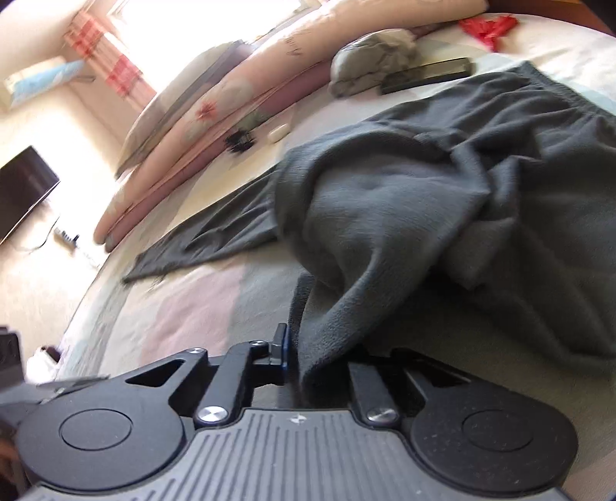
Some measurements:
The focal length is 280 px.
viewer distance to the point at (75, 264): 153.5 cm
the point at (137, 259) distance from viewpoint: 61.5 cm
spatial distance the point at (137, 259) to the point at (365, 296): 66.6 cm
